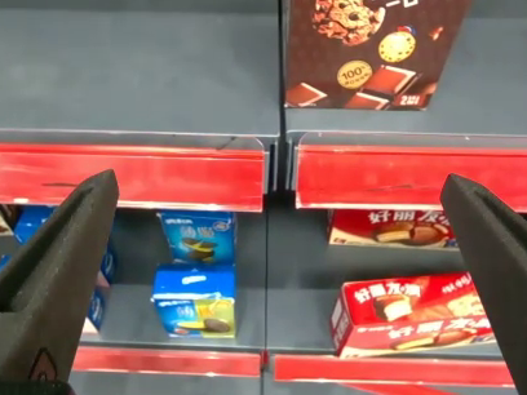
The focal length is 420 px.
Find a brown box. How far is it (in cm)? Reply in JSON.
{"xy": [376, 16], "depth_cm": 22.0}
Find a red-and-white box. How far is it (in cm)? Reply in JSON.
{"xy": [419, 313], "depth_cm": 52.1}
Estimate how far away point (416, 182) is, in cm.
26.7
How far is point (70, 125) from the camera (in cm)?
26.6
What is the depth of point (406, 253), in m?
0.692
